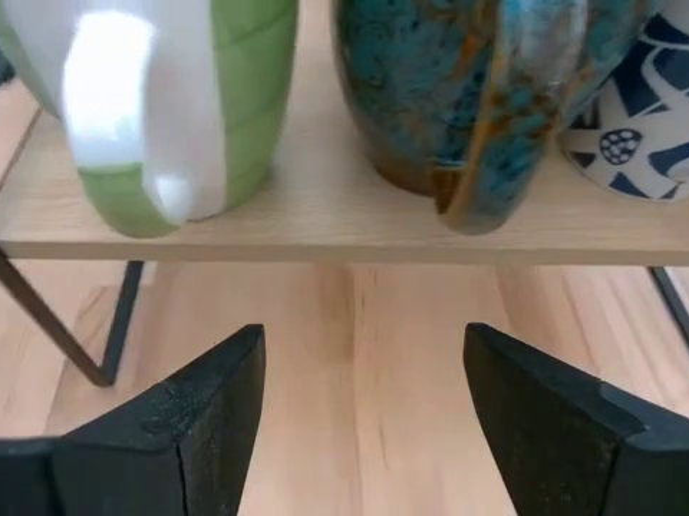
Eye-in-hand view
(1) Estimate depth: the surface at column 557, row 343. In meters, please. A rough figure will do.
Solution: 0.33 m.
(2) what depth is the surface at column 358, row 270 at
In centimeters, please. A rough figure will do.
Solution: 35 cm.
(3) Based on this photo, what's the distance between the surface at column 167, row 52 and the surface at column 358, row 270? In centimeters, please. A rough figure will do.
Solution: 25 cm.
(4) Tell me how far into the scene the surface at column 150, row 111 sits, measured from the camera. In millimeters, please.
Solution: 104 mm.
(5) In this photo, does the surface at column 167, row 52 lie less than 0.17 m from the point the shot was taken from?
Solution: Yes.
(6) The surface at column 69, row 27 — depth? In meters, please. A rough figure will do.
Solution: 0.10 m.
